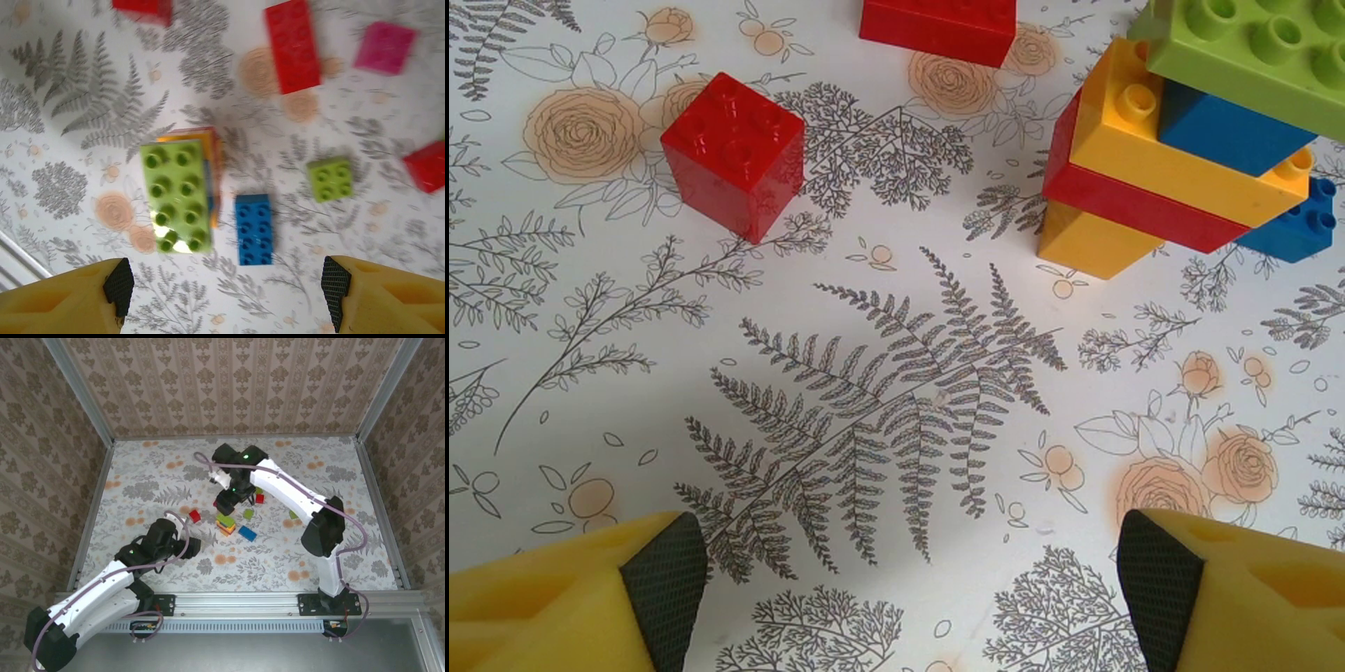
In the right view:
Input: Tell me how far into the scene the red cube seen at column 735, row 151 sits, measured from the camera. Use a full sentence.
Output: The red cube seen at column 735, row 151 sits 16.4 cm from the camera.
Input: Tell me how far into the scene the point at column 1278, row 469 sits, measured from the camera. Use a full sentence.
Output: The point at column 1278, row 469 sits 21.3 cm from the camera.
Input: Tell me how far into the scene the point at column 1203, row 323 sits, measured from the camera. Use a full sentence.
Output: The point at column 1203, row 323 sits 22.5 cm from the camera.
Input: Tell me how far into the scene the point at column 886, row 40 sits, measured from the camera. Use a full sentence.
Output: The point at column 886, row 40 sits 23.1 cm from the camera.
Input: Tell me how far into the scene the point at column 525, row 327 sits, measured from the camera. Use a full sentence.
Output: The point at column 525, row 327 sits 17.6 cm from the camera.
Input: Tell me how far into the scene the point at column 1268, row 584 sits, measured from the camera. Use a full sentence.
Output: The point at column 1268, row 584 sits 6.9 cm from the camera.
